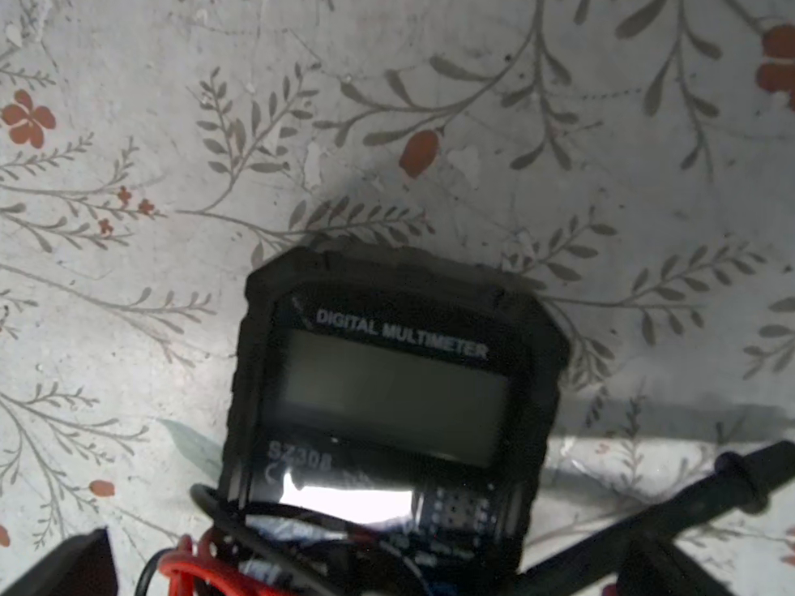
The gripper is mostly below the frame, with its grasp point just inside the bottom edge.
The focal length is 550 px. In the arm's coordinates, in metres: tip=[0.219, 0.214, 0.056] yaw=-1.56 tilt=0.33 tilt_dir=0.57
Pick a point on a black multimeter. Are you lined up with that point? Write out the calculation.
Black multimeter: at (403, 357)
Where the gripper would land: (394, 495)
Error right in the image: about 0.001 m
Error up in the image: about 0.027 m
Image right, in the arm's axes = (cos(yaw), sin(yaw)) = (cos(-1.56), sin(-1.56)) = (0.011, -1.000)
Image up, in the arm's axes = (-sin(yaw), cos(yaw)) = (1.000, 0.011)
Move = error right * image right + error up * image up = 0.001 * (0.011, -1.000) + 0.027 * (1.000, 0.011) = (0.027, -0.001) m
Goal = tip + move = (0.219, 0.214) + (0.027, -0.001) = (0.246, 0.213) m
Distance to move = sqrt(0.027^2 + (-0.001)^2) = 0.027 m
Lined up (within 0.02 m)? 0.027 >= 0.02, so no
